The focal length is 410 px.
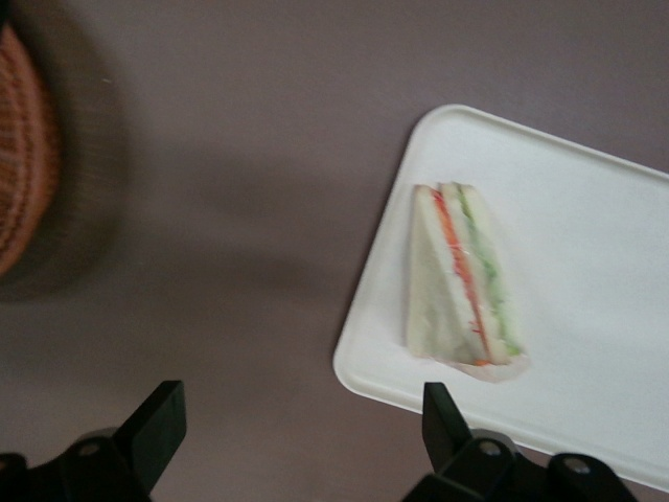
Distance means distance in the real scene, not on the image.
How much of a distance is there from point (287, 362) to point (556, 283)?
0.831ft

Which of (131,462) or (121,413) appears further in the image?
(121,413)

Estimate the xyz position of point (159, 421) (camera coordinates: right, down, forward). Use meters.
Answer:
(-0.056, 0.052, 0.127)

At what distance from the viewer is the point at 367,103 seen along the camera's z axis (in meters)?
0.322

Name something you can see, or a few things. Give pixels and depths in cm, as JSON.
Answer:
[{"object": "tray", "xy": [585, 313], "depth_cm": 35.5}]

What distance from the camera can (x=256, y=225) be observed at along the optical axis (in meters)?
0.356

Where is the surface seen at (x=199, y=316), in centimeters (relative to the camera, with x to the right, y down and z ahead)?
(-13.1, 5.7, 38.3)

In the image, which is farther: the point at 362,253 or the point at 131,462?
the point at 362,253

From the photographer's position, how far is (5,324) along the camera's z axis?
399 millimetres

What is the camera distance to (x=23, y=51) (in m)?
0.279

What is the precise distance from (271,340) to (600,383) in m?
0.308

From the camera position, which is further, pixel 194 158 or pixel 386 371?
pixel 386 371

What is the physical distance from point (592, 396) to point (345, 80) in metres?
0.360

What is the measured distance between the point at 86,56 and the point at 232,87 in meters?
0.121

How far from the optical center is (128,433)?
0.371ft

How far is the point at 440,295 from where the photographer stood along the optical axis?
314 millimetres

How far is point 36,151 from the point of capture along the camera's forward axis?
0.956 feet

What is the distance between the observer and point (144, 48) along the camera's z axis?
322mm
